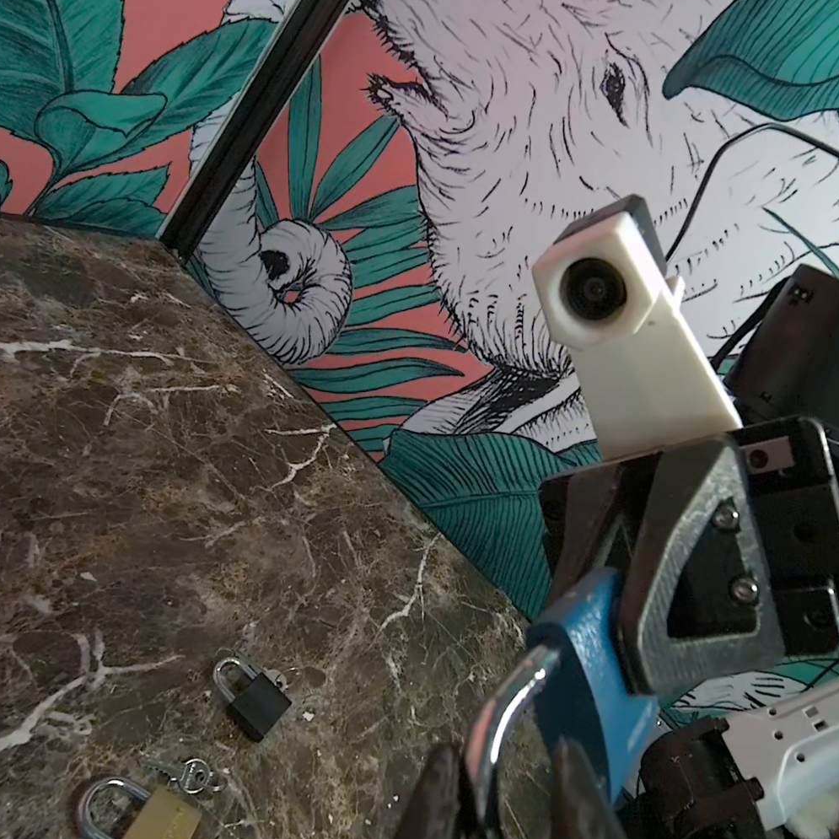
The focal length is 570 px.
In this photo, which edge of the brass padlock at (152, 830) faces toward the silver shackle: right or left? right
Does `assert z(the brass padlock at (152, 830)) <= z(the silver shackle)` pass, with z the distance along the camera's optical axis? no
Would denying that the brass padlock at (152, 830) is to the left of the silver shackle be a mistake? yes
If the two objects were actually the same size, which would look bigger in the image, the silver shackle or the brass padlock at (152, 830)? the silver shackle
